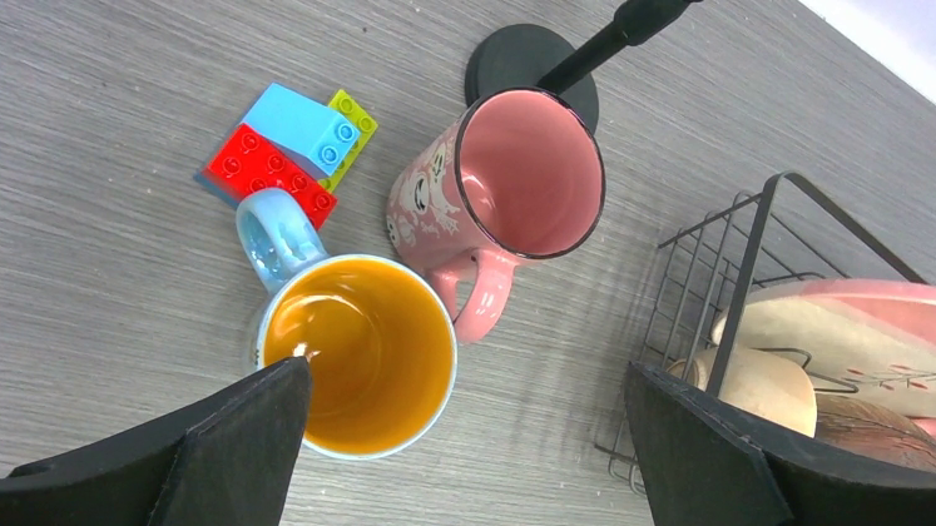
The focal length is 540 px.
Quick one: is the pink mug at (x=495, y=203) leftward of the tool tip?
No.
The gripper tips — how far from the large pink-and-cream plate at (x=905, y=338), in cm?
32.1 cm.
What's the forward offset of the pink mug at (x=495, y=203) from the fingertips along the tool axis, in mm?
208 mm.
